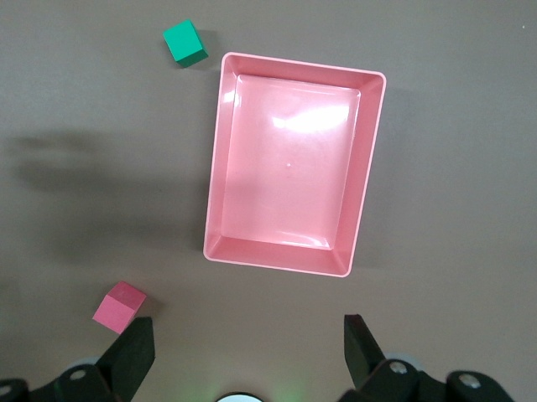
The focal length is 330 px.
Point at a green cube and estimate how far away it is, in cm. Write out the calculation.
Position in the image: (181, 38)
Opposite edges: (170, 51), (199, 37)
Size in pixels = sqrt((199 - 170)^2 + (51 - 37)^2) = 32 px
Actual size ≈ 5.1 cm
Depth = focal length * actual size / size in pixels = 330 * 5.1 / 32 = 52.6 cm
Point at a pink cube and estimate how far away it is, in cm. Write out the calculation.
Position in the image: (122, 303)
Opposite edges: (105, 298), (133, 315)
Size in pixels = sqrt((133 - 105)^2 + (315 - 298)^2) = 33 px
Actual size ≈ 6.2 cm
Depth = focal length * actual size / size in pixels = 330 * 6.2 / 33 = 62.0 cm
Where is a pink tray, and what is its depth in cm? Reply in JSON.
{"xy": [297, 123], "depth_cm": 58.0}
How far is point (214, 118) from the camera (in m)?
0.583
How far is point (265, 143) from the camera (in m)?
0.589
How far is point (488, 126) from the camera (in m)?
0.576
